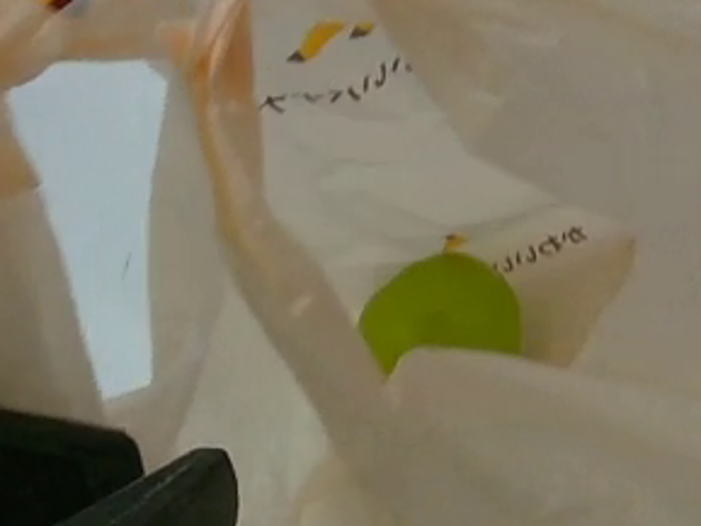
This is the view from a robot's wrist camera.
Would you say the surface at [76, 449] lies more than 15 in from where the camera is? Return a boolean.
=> false
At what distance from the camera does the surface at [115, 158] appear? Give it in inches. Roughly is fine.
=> 24 in
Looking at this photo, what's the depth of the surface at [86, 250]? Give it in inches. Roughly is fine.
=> 23 in
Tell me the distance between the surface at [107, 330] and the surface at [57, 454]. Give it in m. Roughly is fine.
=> 0.40 m
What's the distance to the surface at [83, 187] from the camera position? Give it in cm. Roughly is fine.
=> 62 cm
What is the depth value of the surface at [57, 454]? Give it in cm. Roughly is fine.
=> 16 cm
